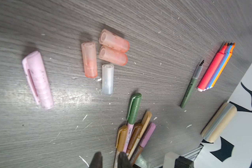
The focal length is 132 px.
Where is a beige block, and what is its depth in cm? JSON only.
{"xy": [219, 122], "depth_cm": 54.7}
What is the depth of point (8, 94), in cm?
13.0
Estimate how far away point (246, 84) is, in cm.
60.5
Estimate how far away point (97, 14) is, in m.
0.14
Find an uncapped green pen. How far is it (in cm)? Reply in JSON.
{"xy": [191, 86], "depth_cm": 32.1}
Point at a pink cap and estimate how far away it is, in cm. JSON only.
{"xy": [37, 80], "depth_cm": 12.7}
